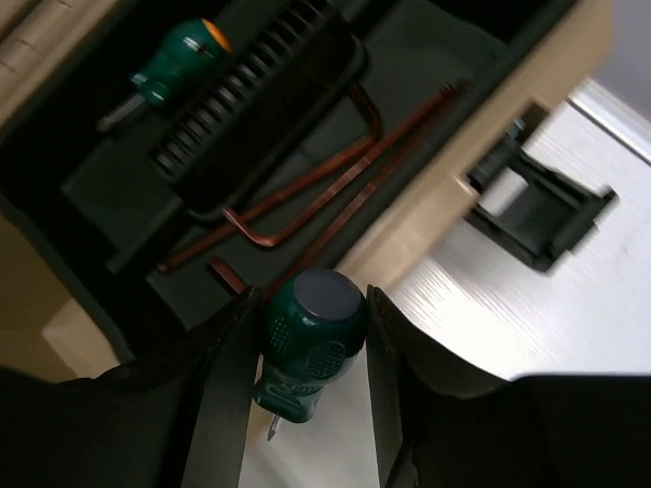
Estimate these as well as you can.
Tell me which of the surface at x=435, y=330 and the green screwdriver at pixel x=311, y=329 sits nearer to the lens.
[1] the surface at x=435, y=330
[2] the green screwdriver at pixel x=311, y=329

2

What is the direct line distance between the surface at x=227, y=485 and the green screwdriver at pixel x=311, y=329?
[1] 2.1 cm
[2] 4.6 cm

2

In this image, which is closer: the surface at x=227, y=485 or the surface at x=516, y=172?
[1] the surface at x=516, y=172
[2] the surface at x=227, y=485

2

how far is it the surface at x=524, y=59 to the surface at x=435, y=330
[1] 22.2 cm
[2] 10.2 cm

1

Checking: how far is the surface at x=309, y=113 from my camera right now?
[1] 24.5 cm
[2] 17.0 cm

1

